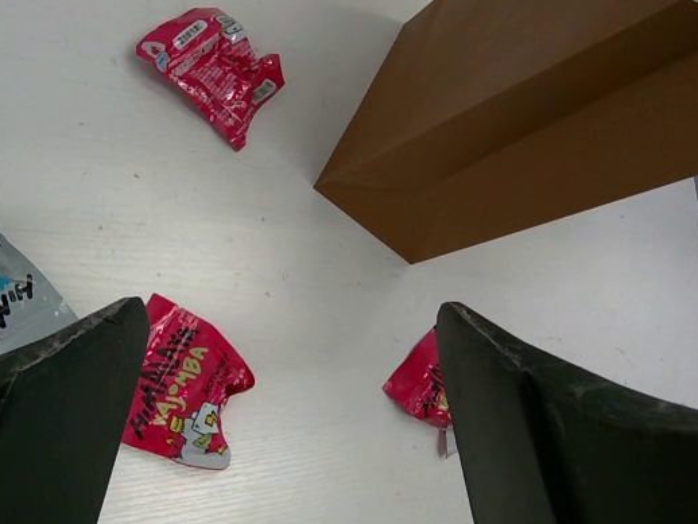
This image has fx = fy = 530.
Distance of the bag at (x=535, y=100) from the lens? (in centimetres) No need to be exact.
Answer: 27 centimetres.
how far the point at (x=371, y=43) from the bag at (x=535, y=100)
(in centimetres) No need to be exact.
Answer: My estimate is 25 centimetres.
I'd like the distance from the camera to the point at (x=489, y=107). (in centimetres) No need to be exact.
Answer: It's about 29 centimetres away.
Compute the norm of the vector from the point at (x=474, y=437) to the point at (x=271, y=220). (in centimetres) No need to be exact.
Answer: About 30 centimetres, straight-line.
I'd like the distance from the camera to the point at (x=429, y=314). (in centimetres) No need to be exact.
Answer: I'd estimate 46 centimetres.
